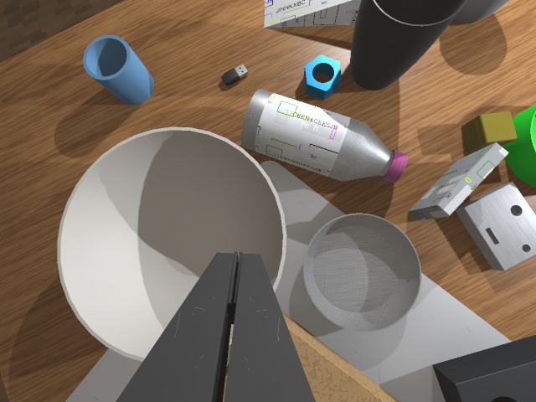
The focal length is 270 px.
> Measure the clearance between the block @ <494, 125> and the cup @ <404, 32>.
about 8cm
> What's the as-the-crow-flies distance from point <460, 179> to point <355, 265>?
about 13cm
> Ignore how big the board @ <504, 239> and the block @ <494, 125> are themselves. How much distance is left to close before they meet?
about 4cm
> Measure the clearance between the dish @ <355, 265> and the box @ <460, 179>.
about 3cm
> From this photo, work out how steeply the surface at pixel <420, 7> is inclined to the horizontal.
about 85°
